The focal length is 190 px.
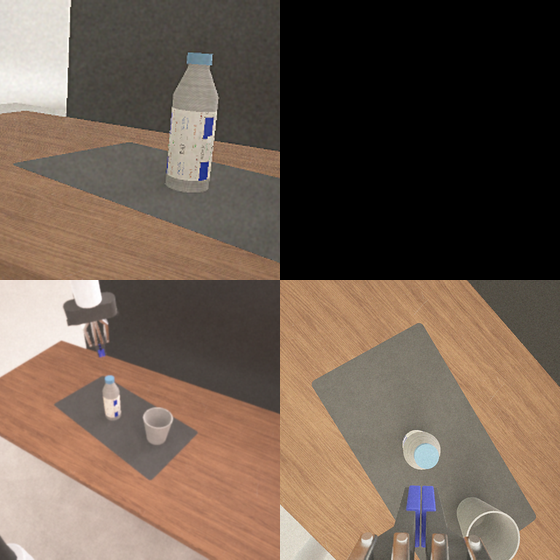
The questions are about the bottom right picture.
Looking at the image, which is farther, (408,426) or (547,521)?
(547,521)

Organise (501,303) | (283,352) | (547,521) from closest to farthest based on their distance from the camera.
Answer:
(283,352)
(547,521)
(501,303)

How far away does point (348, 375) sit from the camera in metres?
0.389

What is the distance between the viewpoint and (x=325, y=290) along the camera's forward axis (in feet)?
1.274

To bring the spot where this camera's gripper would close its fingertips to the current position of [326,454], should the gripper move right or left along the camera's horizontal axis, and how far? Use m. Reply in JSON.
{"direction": "left", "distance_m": 0.187}

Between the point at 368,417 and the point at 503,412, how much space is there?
288 mm

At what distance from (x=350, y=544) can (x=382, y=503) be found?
0.101 meters

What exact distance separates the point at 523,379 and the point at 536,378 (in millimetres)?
32

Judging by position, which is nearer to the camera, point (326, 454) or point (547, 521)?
point (326, 454)

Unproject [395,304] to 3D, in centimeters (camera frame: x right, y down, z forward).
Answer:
(-5.1, -24.2, 40.2)

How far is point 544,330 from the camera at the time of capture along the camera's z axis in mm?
577

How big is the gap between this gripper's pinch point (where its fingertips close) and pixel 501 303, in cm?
71.0

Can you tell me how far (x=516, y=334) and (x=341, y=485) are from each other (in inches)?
28.05

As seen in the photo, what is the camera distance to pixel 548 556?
42.2 cm

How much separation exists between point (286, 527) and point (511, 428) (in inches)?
49.37

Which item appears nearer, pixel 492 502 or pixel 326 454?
pixel 326 454

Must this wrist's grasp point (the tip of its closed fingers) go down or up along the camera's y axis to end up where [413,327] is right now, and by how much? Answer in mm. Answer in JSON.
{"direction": "up", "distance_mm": 252}

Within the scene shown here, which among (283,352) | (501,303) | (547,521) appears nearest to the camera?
(283,352)

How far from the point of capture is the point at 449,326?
412 millimetres

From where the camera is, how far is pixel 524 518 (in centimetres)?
41.8

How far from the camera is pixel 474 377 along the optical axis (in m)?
0.415

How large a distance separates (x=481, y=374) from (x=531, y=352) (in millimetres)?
389

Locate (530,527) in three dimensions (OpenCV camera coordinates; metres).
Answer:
(0.241, 0.236, 0.420)

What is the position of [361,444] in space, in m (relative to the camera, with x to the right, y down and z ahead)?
(-0.118, 0.049, 0.388)

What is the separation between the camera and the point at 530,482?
422 mm

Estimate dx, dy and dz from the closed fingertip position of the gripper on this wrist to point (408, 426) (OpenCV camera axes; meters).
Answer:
(-0.025, -0.043, 0.267)

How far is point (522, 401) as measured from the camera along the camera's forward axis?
425 millimetres
